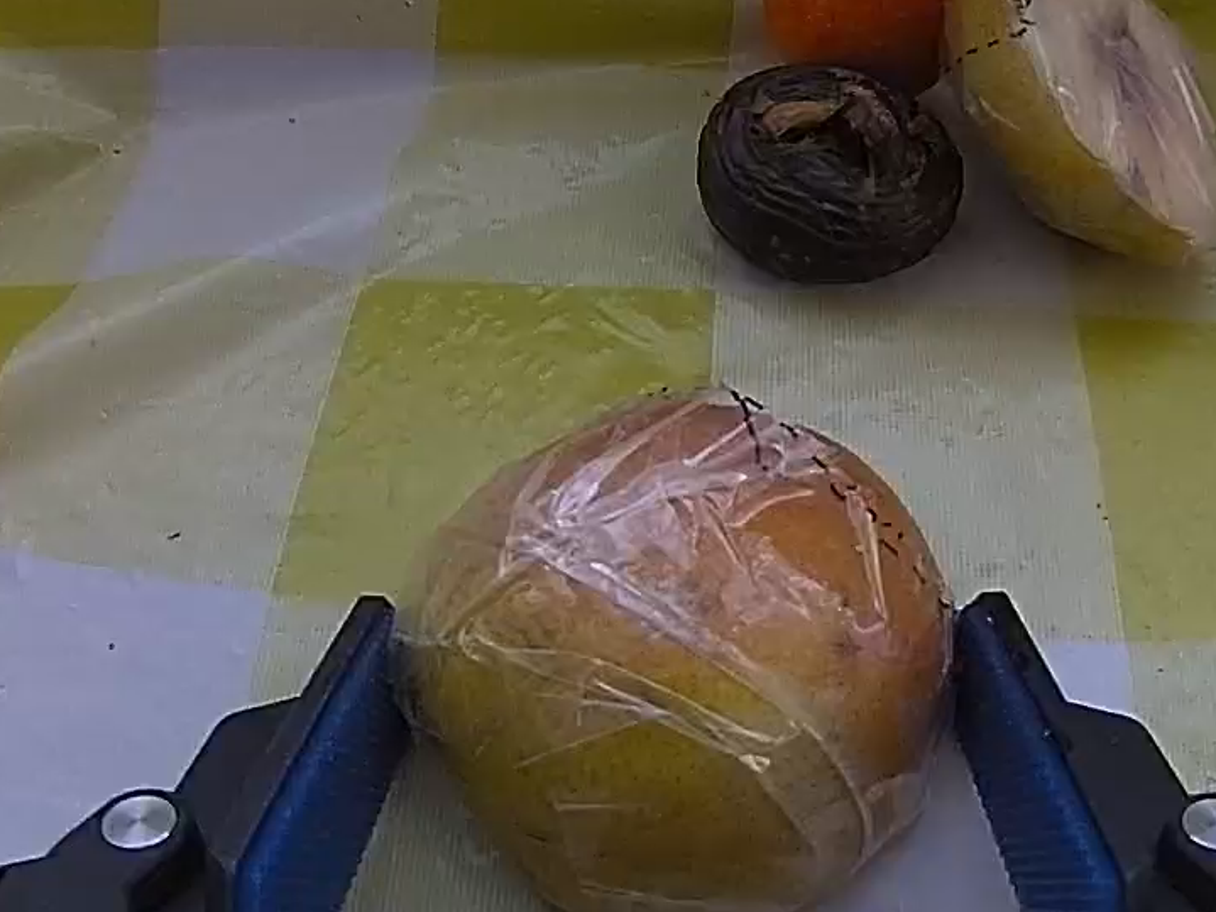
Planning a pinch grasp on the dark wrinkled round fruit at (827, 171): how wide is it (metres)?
I'd estimate 0.041 m.
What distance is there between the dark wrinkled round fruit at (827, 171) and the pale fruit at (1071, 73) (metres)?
Straight line: 0.040 m.
